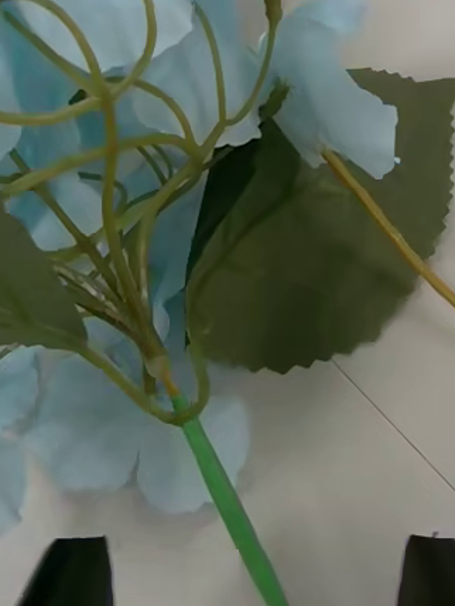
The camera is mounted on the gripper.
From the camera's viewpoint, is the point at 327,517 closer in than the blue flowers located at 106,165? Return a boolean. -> false
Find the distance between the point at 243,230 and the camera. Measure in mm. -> 155 mm
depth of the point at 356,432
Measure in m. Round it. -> 0.14 m
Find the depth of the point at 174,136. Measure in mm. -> 109 mm
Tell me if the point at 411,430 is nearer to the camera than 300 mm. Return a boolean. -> true
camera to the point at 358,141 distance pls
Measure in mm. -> 109 mm
